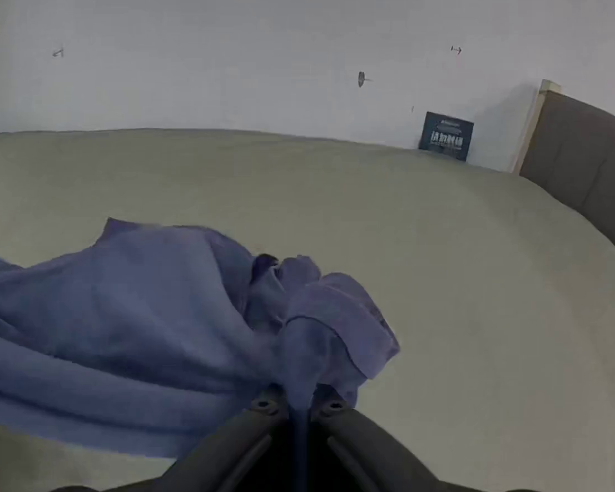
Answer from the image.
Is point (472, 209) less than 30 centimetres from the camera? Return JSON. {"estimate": false}
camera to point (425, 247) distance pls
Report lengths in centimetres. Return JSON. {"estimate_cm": 44}
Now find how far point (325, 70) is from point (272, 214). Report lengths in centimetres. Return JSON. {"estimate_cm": 57}
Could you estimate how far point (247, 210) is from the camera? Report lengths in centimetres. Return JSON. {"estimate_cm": 46}
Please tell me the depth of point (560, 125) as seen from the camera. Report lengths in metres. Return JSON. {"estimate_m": 0.67}
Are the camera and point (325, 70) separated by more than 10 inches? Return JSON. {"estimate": true}
